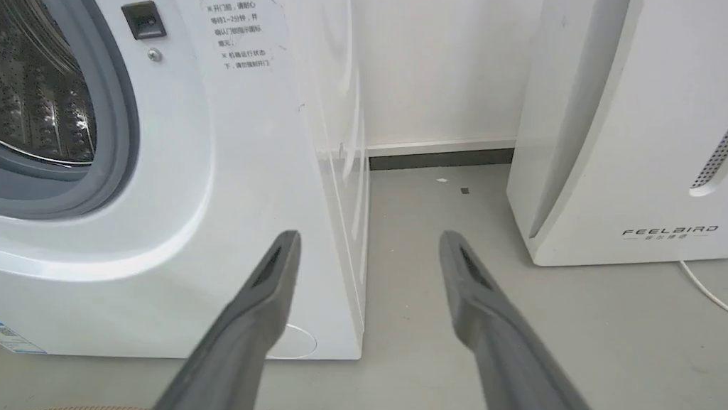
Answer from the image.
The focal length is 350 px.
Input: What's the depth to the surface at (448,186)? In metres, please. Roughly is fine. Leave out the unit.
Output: 0.83
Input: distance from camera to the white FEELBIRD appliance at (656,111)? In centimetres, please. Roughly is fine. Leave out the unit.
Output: 39
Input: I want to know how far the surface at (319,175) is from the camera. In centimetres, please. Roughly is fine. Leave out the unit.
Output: 28
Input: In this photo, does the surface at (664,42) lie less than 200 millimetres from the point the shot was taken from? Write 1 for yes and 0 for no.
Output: 0
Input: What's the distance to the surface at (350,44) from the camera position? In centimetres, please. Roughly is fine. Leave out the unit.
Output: 58
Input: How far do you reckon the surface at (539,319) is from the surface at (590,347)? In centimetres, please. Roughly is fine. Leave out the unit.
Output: 8
